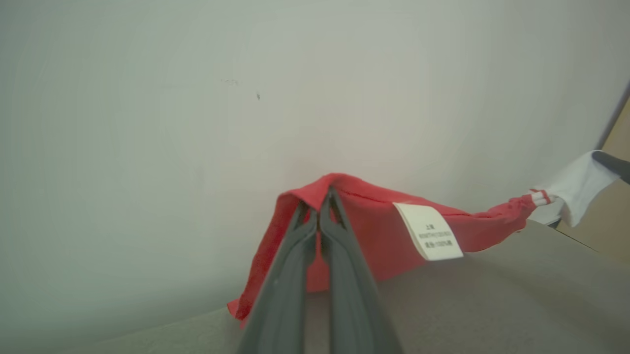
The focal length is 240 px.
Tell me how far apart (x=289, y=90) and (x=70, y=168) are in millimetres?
289

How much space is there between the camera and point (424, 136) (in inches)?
19.15

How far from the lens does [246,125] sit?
0.34 m

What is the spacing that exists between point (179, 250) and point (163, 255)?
22 mm

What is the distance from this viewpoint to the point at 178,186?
0.33m

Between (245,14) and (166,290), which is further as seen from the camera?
(166,290)

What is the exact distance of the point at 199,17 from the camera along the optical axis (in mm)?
273

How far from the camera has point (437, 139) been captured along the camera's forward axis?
19.88 inches

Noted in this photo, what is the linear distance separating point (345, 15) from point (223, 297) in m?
0.50

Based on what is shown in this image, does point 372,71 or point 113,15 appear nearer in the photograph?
point 113,15

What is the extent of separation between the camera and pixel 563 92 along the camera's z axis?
648 millimetres

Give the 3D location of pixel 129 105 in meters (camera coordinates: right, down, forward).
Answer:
(-0.219, -0.096, 0.276)

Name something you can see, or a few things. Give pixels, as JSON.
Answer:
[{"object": "red garment", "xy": [374, 234]}, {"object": "white label", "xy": [428, 231]}]

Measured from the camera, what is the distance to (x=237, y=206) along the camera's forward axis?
1.230 ft

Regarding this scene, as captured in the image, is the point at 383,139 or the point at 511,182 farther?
the point at 511,182

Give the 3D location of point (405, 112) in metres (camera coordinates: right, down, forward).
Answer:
(0.170, -0.139, 0.445)

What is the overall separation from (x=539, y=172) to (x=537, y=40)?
0.43m

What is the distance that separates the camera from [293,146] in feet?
1.24
